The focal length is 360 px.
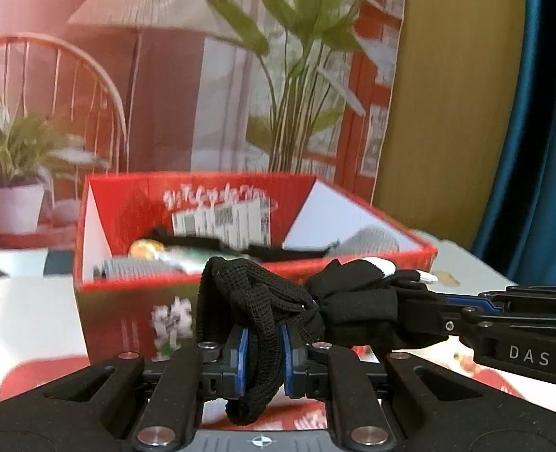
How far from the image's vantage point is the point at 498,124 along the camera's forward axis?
0.671m

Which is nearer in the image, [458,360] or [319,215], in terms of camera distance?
[458,360]

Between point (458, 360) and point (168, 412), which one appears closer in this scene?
point (168, 412)

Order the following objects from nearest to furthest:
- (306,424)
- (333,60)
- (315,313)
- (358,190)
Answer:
(315,313)
(306,424)
(333,60)
(358,190)

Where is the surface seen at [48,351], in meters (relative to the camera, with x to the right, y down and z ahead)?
(-0.217, 0.117, 0.278)

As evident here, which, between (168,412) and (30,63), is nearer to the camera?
(168,412)

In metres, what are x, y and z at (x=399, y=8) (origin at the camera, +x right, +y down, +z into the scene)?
(0.251, -0.444, 0.613)

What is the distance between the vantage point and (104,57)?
46.7 centimetres

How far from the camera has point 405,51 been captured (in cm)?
65.8

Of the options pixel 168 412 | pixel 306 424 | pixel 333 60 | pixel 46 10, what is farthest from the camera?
pixel 333 60

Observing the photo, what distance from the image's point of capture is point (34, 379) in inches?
9.59

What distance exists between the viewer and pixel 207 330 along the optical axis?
15.5 centimetres

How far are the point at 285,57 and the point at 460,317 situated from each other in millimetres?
534

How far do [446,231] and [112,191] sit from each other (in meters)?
0.705

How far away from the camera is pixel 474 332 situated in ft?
0.554

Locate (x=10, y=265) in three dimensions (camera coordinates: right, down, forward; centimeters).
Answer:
(-36.4, 4.9, 39.2)

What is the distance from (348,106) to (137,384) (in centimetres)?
66.4

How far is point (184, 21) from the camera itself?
492 mm

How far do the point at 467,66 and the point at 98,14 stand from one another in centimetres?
70.8

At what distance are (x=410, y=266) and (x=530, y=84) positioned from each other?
0.601m

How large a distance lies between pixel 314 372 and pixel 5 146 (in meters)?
0.595

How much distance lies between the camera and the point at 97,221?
360 mm

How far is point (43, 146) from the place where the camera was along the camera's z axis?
1.571 feet
